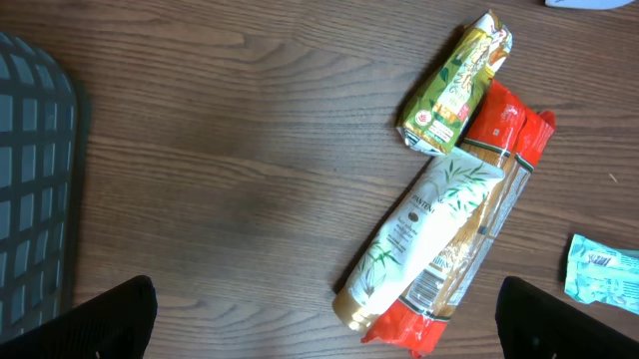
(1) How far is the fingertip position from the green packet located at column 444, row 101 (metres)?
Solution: 0.259m.
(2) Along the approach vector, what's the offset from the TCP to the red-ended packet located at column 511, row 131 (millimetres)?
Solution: 226mm.
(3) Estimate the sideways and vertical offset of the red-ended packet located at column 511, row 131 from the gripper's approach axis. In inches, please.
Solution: Right 7.2in, down 0.8in.
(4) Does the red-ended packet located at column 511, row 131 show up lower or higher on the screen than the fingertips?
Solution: Higher.
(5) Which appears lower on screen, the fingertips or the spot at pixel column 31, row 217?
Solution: The fingertips.
